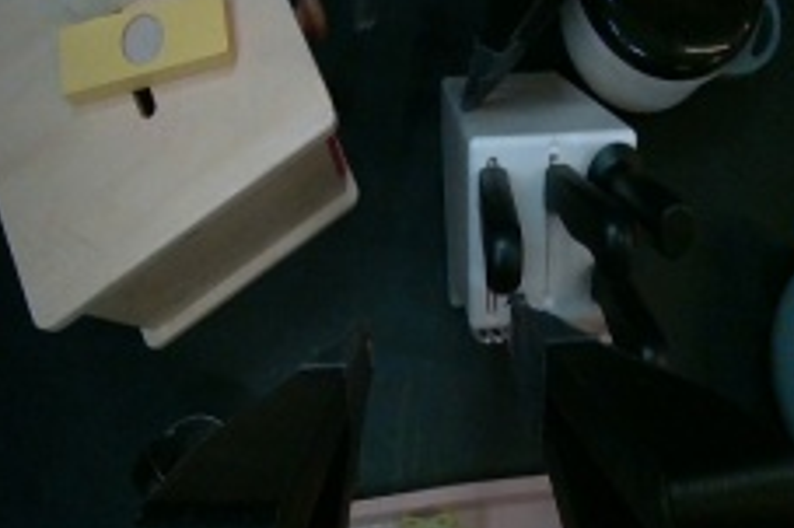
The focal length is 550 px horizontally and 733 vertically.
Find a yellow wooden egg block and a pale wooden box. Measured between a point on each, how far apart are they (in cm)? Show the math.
Yellow wooden egg block: at (187, 36), depth ≈ 23.9 cm
Pale wooden box: at (110, 211), depth ≈ 23.6 cm
Difference across the image ≈ 6.6 cm
Depth difference = 23.9 - 23.6 = 0.3 cm
Distance = sqrt(difference across the image^2 + depth difference^2) = sqrt(6.6^2 + 0.3^2) = 6.6 cm
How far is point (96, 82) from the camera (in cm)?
23.5
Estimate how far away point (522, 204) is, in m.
0.223
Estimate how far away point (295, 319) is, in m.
0.333
